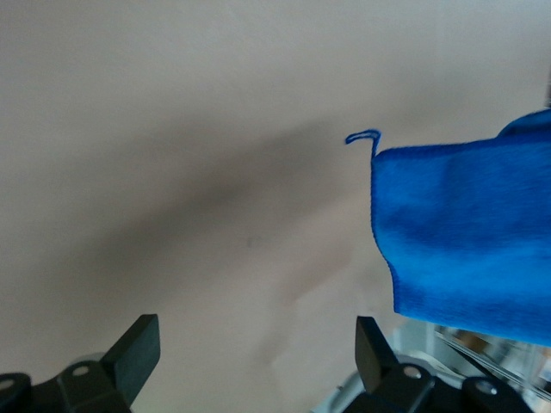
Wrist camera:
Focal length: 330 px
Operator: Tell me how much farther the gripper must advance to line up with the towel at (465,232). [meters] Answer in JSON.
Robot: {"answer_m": 0.088}
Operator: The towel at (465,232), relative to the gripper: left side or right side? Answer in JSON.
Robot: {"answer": "right"}
